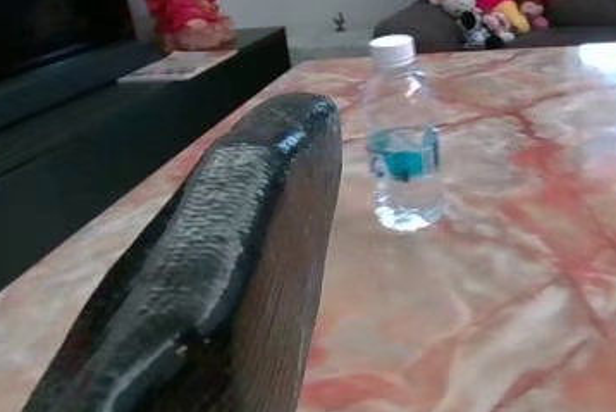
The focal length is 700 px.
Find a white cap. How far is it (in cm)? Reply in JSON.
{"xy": [393, 50], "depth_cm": 46.4}
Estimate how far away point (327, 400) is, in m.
0.346
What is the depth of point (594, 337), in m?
0.371
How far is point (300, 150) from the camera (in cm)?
7.6
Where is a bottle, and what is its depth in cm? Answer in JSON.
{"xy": [400, 106], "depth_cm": 47.2}
